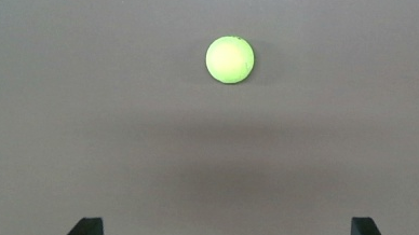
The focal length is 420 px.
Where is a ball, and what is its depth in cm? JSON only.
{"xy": [229, 61], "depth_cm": 54.9}
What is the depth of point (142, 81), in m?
0.59
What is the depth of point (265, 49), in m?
0.58
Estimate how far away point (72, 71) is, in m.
0.58
